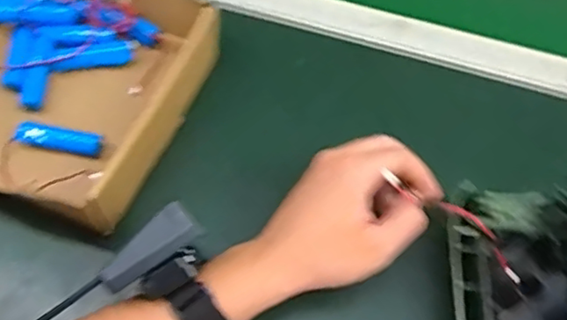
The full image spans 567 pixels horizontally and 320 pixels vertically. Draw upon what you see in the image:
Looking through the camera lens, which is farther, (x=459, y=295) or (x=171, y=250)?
(x=459, y=295)

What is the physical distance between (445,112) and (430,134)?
2.6 cm

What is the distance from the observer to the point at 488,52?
0.578 m

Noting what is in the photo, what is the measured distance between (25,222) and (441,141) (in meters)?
0.388

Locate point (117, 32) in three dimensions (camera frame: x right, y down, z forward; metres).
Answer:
(-0.148, -0.111, 0.538)

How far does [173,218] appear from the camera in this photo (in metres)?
0.382

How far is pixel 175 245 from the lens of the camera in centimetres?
38.0

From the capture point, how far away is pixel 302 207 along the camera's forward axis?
16.18 inches

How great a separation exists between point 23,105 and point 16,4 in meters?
0.091

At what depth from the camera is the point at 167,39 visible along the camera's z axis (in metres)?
0.543

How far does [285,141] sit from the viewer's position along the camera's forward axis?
634 mm

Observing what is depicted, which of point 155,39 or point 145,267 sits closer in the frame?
point 145,267

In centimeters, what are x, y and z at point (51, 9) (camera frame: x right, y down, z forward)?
(-20.4, -13.1, 53.1)

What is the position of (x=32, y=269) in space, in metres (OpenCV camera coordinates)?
(-0.189, 0.082, 0.446)

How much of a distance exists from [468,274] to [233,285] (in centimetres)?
16.5

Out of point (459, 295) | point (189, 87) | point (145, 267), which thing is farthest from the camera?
point (189, 87)

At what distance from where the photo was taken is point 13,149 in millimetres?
488

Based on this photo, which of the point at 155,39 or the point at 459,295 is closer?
the point at 459,295

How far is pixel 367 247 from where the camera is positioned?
40.3 cm

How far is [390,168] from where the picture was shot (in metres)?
0.419

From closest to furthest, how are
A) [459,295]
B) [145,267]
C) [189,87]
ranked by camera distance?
[145,267] → [459,295] → [189,87]

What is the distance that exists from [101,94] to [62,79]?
3.5 centimetres

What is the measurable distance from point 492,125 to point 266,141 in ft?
0.721
